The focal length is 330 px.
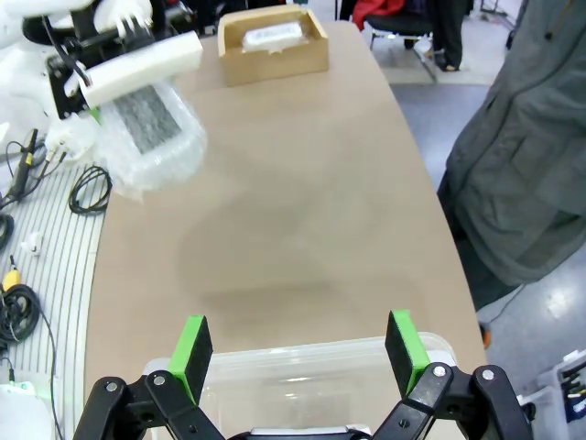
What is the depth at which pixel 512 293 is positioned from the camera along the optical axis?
1315 millimetres

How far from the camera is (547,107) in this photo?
35.8cm

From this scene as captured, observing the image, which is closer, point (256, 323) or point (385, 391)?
point (385, 391)

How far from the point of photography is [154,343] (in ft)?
1.442

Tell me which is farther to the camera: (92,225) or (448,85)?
(448,85)

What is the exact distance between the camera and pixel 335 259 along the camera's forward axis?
0.487 m

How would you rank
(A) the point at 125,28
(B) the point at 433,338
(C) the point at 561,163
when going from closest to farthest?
(A) the point at 125,28 < (B) the point at 433,338 < (C) the point at 561,163

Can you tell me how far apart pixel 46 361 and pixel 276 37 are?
92.8 cm

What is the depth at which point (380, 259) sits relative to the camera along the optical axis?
48.0 cm

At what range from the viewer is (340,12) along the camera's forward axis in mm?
2095

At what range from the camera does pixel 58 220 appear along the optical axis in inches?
29.32

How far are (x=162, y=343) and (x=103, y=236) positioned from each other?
0.239 metres

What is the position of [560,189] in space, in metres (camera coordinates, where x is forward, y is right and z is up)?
(0.379, 0.395, 0.055)

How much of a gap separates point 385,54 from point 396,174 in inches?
86.71

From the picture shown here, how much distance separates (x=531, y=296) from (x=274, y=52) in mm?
1516

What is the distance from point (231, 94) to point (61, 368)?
71.5 centimetres

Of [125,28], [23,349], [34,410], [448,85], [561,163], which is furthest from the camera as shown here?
[448,85]

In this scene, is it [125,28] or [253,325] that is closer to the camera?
[125,28]

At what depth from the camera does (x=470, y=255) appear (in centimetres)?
63.2

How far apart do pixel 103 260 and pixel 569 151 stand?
2.469ft

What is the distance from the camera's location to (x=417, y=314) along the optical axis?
0.433 meters

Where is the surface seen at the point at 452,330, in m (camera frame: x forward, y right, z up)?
(0.415, 0.222, -0.145)

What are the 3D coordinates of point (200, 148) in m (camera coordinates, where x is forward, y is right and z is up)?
(0.278, -0.082, 0.068)
